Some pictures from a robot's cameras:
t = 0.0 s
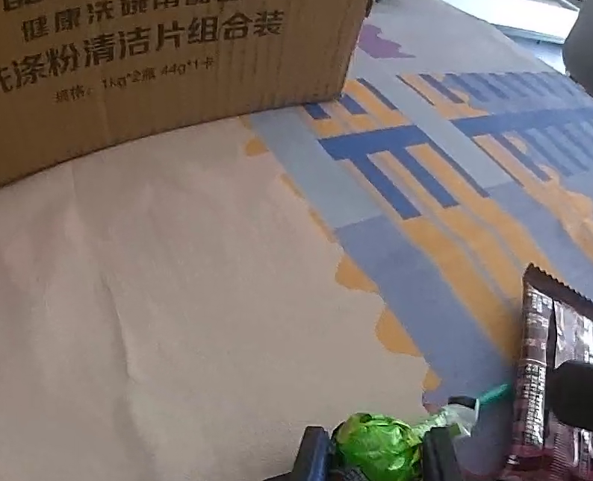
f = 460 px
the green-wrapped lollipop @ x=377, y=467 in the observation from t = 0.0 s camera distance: 0.10 m.
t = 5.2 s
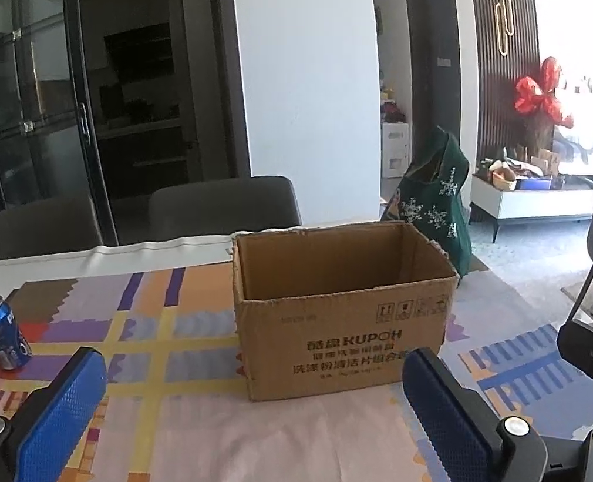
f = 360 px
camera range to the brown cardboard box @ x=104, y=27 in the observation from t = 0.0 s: 0.16 m.
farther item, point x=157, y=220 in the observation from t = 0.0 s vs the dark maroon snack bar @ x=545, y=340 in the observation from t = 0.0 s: Point x=157, y=220 in the observation from t = 0.0 s.
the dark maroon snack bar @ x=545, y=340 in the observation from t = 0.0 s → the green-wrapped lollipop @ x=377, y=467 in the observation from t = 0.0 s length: 0.08 m.
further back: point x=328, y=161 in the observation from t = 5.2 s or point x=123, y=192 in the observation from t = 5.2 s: Point x=123, y=192 in the observation from t = 5.2 s.
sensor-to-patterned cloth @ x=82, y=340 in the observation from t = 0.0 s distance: 0.14 m.
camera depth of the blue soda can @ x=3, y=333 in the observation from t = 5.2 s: 0.37 m.
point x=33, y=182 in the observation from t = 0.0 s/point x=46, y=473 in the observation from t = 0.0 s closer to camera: Point x=46, y=473 in the observation from t = 0.0 s.
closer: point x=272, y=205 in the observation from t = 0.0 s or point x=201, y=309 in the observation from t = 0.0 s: Point x=201, y=309 in the observation from t = 0.0 s.
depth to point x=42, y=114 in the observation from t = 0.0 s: 0.17 m.
